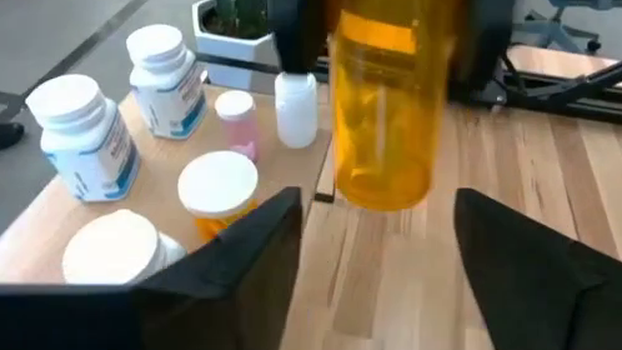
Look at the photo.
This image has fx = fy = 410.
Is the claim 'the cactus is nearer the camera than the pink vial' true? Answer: no
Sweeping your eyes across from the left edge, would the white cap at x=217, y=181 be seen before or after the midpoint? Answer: before
